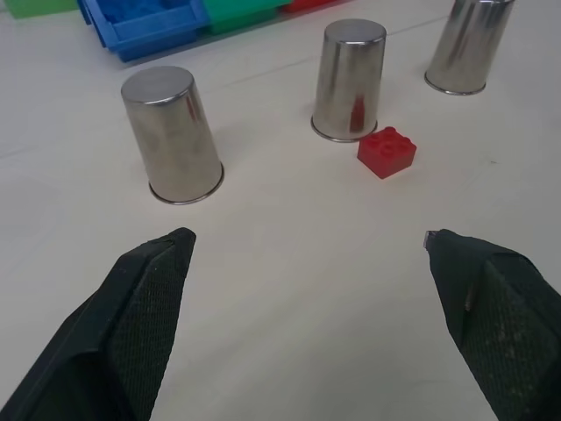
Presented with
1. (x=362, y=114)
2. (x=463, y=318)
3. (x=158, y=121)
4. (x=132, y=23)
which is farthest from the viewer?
(x=132, y=23)

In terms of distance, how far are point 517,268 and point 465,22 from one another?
31.7cm

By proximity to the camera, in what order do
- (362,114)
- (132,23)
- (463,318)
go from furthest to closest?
(132,23), (362,114), (463,318)

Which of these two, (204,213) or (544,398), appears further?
(204,213)

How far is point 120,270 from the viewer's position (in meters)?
0.072

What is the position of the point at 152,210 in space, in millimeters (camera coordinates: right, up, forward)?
(-95, 1, 257)

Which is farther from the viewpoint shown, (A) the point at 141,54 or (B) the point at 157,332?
(A) the point at 141,54

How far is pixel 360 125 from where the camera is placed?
0.966ft

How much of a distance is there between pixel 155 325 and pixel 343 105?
0.244m

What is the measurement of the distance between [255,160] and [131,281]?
22.6 centimetres

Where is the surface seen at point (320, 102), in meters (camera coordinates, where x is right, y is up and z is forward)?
(0.033, 0.091, 0.288)

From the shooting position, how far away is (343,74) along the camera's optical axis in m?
0.260

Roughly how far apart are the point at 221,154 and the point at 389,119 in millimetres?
155

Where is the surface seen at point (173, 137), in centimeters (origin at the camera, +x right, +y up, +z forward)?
(-7.2, 5.0, 23.1)

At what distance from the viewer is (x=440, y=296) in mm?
92

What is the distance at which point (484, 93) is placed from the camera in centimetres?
33.8

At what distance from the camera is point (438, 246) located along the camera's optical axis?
0.093m

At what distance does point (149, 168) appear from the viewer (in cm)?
25.3

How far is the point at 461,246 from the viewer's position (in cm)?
8.3

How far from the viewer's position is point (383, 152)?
262 millimetres

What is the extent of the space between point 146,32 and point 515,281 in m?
0.433

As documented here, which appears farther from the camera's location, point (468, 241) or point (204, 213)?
point (204, 213)
